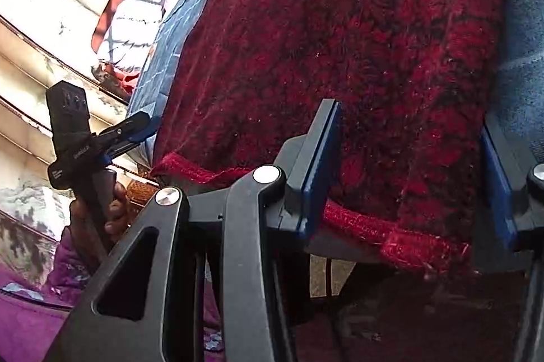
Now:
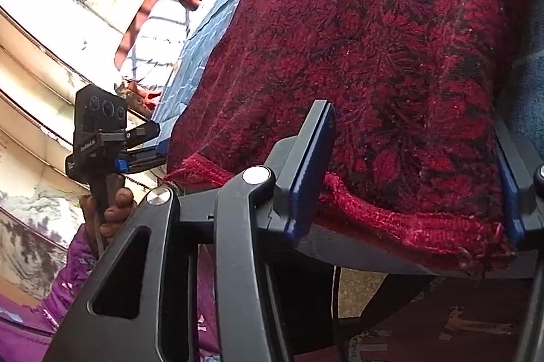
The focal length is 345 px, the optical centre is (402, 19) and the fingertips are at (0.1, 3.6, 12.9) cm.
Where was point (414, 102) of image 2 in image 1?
[377, 110]
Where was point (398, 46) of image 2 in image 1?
[362, 54]
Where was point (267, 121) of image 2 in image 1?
[239, 119]
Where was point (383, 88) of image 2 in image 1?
[349, 94]
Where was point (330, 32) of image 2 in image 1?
[298, 31]
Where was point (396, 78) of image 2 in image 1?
[361, 84]
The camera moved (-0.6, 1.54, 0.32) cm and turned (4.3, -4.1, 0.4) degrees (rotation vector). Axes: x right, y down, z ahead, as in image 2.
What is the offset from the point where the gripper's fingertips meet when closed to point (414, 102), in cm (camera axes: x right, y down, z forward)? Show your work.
Match in image 1: (377, 110)
Lens distortion: small
Without the rotation = (377, 110) rotated by (-4.3, 4.1, -0.4) degrees = (402, 138)
Disparity in y = 138 − 102 = 36 px
Pixels from centre = 138 − 19 = 119 px
Depth = (focal length × move down − pixels from centre × move ahead) / disparity = (345 × 1.54 − 119 × 0.32) / 36 = (531.3 − 38.08) / 36 = 493.22 / 36 = 13.7 cm
Right of the camera = (x − centre x) × depth / focal length = (414 − 402) × 13.7 / 345 = 0.5 cm
Down from the camera = (y − centre y) × depth / focal length = (102 − 19) × 13.7 / 345 = 3.3 cm
Offset = (right, down, depth) − fingertips = (0.5, 3.3, 13.7) − (0.1, 3.6, 12.9) = (0.4, -0.3, 0.8) cm
Between the fingers? maybe
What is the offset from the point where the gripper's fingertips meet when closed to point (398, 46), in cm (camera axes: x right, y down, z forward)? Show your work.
Match in image 1: (362, 54)
Lens distortion: small
Without the rotation = (362, 54) rotated by (-4.3, 4.1, -0.4) degrees = (387, 80)
Disparity in y = 80 − 46 = 34 px
Pixels from centre = 80 − 19 = 61 px
Depth = (focal length × move down − pixels from centre × move ahead) / disparity = (345 × 1.54 − 61 × 0.32) / 34 = (531.3 − 19.52) / 34 = 511.78 / 34 = 15.1 cm
Right of the camera = (x − centre x) × depth / focal length = (398 − 402) × 15.1 / 345 = -0.2 cm
Down from the camera = (y − centre y) × depth / focal length = (46 − 19) × 15.1 / 345 = 1.2 cm
Offset = (right, down, depth) − fingertips = (-0.2, 1.2, 15.1) − (0.1, 3.6, 12.9) = (-0.3, -2.4, 2.2) cm
Between the fingers? no
